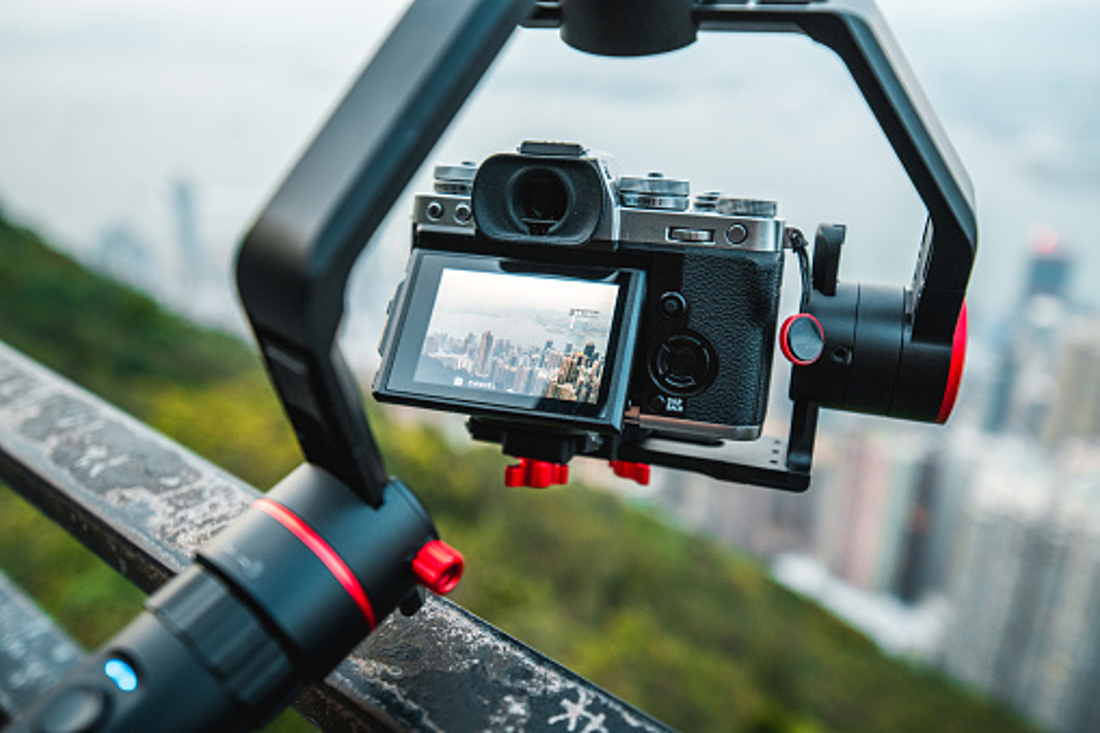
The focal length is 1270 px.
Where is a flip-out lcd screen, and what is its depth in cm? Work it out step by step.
Position in the image: (513, 338)
Edges: (387, 336), (632, 342)
Apparent size = √((632 − 387)² + (342 − 336)²) = 245 px
Actual size ≈ 8.2 cm
Depth = focal length × actual size / apparent size = 1270 × 8.2 / 245 = 42.5 cm
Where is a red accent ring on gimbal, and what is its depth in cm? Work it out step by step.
Position in the image: (320, 554)
Edges: (266, 498), (377, 623)
Apparent size = √((377 − 266)² + (623 − 498)²) = 167 px
Actual size ≈ 4.5 cm
Depth = focal length × actual size / apparent size = 1270 × 4.5 / 167 = 34.2 cm
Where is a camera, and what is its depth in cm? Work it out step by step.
Position in the image: (586, 303)
Edges: (400, 286), (772, 316)
Apparent size = √((772 − 400)² + (316 − 286)²) = 373 px
Actual size ≈ 12.8 cm
Depth = focal length × actual size / apparent size = 1270 × 12.8 / 373 = 43.6 cm
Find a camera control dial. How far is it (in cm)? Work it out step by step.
Position in the image: (653, 193)
Edges: (619, 189), (688, 195)
Apparent size = √((688 − 619)² + (195 − 189)²) = 69 px
Actual size ≈ 2.4 cm
Depth = focal length × actual size / apparent size = 1270 × 2.4 / 69 = 44.2 cm
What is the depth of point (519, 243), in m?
0.44
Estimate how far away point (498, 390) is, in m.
0.42
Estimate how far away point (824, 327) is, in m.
0.44
